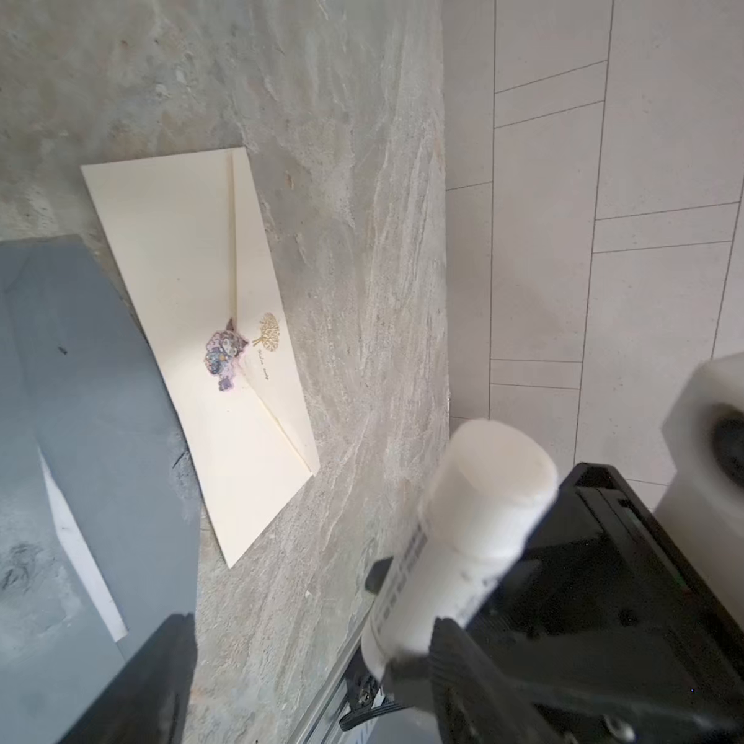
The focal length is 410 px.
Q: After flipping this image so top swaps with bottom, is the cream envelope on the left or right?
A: left
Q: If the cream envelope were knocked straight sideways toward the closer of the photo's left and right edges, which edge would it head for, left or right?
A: left
